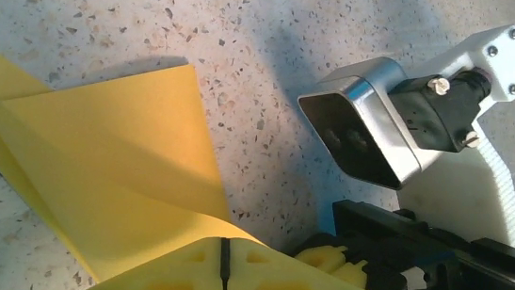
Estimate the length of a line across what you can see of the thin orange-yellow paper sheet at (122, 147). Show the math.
Real size ~ 6.7 cm
Edge pixels: (13, 186), (204, 119)
Size in the image = sqrt((204 - 13)**2 + (186 - 119)**2) = 202 px
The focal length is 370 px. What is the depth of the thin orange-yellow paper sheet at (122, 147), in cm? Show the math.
Distance from the camera = focal length * real size / size in the image = 370 * 6.7 / 202 = 12.3 cm
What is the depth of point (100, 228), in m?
0.114
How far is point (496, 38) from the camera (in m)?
0.112
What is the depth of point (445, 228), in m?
0.138
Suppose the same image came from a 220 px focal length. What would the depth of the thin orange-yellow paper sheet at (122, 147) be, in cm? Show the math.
Distance from the camera = focal length * real size / size in the image = 220 * 6.7 / 202 = 7.3 cm
